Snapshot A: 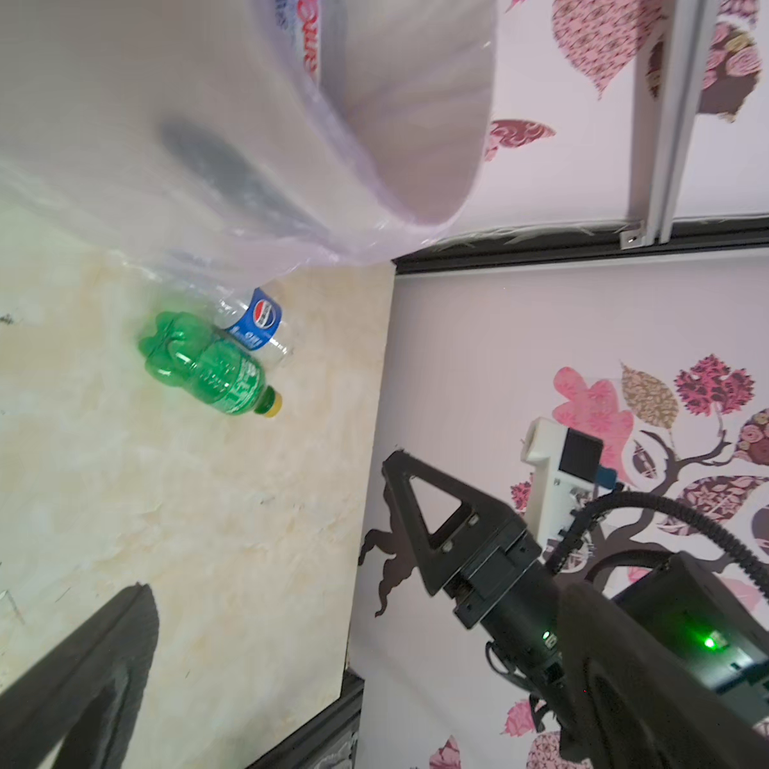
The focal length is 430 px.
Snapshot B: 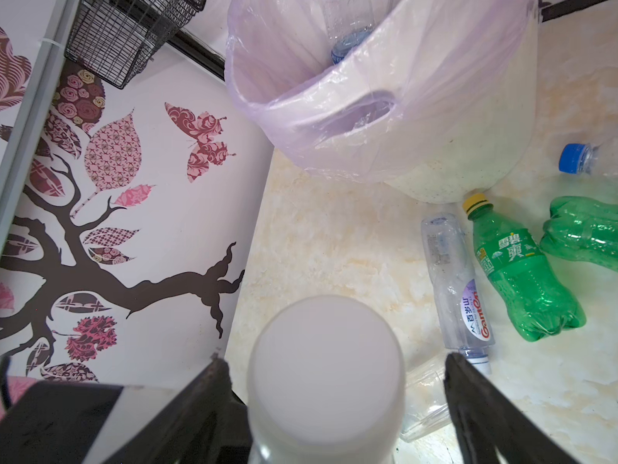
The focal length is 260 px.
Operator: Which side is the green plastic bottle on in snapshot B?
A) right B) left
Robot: A
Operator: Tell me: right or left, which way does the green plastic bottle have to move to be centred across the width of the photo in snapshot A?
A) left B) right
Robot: B
